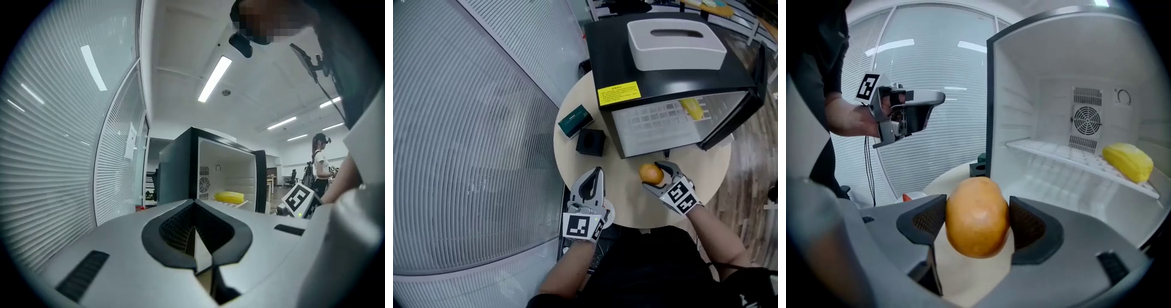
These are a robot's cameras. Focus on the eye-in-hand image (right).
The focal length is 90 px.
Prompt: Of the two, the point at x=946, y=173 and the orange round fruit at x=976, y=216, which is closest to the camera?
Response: That's the orange round fruit at x=976, y=216.

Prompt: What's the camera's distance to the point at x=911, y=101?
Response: It's roughly 13 centimeters from the lens.

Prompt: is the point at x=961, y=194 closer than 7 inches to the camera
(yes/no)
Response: yes

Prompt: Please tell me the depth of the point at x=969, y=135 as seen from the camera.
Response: Around 79 centimeters.

